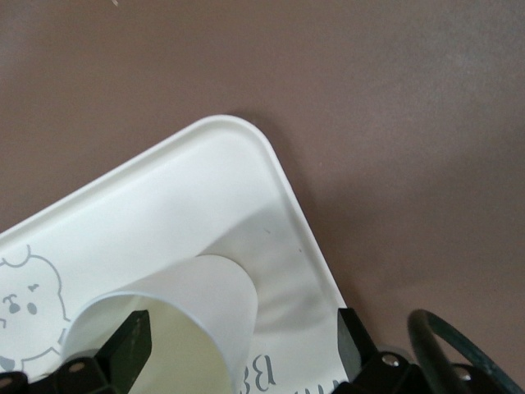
Input: In the wrist camera, up or down from the end effector centerline, how far is the tray at column 189, row 189 (cm)? Return JSON. Count up as positive.
Output: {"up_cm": 6.1}
Input: Does pointing the jaws straight at the cup at column 204, row 295 require an upward or a downward shift in the gripper camera image? Return JSON.
Output: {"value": "up"}
Input: How far do the fingertips need to slide left or right to match up with the tray at column 189, row 189 (cm)? Return JSON. Use signs: + is left.
Output: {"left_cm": 3.6}
Input: Determine the axial distance between the fingertips and the tray at column 189, row 189. I need it in cm. Return JSON.
Output: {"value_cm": 4.3}
Input: Gripper needs to go left or right to reach the cup at column 204, row 295? Return JSON.
Output: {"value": "left"}
